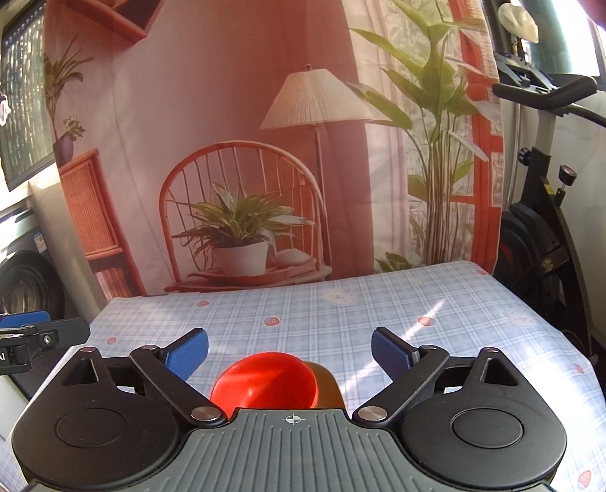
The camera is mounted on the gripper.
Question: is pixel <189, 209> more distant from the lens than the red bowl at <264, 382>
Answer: Yes

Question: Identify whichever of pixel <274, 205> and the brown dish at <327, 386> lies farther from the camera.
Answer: Pixel <274, 205>

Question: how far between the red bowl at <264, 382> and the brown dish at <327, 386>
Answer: About 8.2cm

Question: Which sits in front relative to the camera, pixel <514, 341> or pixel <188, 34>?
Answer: Pixel <514, 341>

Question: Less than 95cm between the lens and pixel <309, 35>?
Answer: Yes

